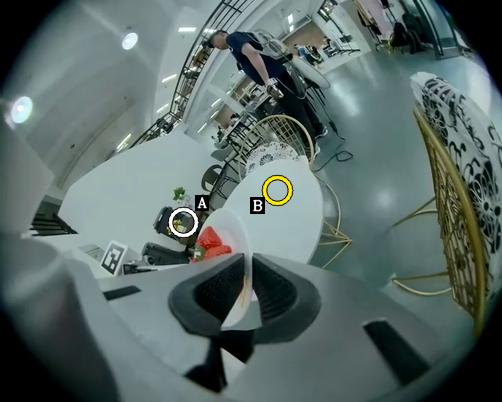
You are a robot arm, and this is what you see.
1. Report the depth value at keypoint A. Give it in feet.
About 4.5 ft.
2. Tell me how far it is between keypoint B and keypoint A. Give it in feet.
I get 4.6 ft.
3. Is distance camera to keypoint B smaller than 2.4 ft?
Yes
